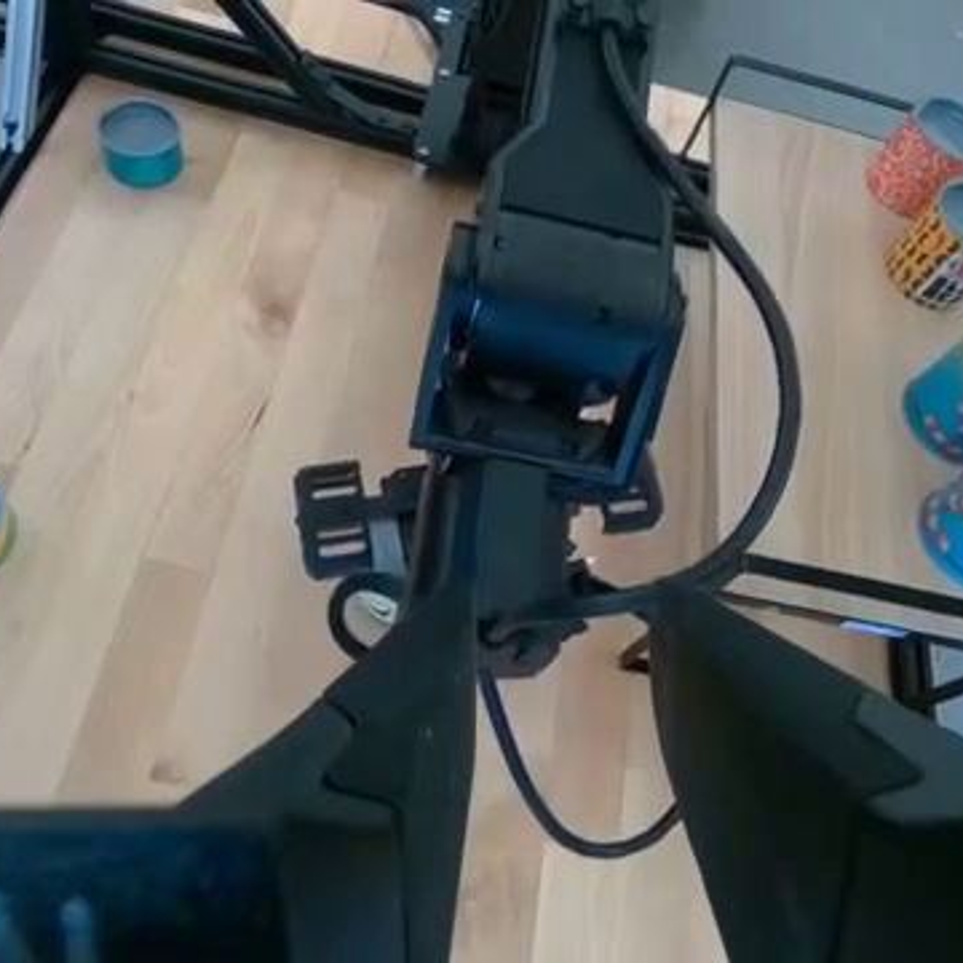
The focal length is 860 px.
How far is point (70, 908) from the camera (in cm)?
3.4
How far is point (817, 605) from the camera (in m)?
0.442
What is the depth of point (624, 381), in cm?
27.9
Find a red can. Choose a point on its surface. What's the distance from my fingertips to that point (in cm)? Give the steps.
Where the fingertips would meet: at (558, 620), depth ≈ 10.9 cm
Red can: at (937, 151), depth ≈ 58.1 cm
Ahead = object depth - fingertip depth = 58.1 - 10.9 = 47.2 cm
Right of the fingertips ≈ 30.6 cm
Down from the fingertips ≈ -23.9 cm
Total distance = √(ahead² + right² + down²) = √(47.2² + 30.6² + (-23.9)²) = 61.1 cm
